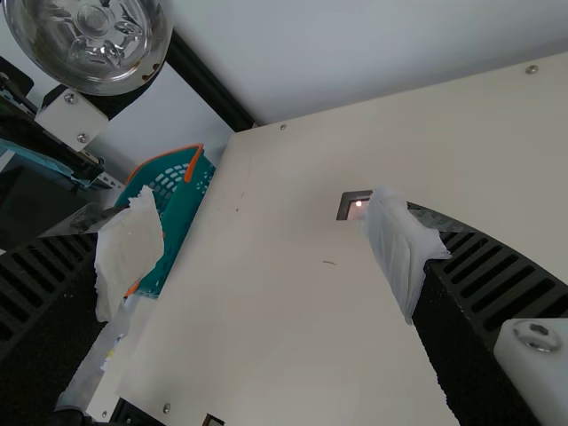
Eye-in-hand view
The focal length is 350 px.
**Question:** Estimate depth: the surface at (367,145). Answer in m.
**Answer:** 0.575m

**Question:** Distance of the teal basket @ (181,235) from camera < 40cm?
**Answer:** No

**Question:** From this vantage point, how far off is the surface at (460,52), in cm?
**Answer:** 54.4cm

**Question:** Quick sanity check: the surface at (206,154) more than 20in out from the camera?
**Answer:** Yes

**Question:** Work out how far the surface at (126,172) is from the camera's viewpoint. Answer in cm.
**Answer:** 142.5cm

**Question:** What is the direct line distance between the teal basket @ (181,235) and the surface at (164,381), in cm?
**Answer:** 29.1cm

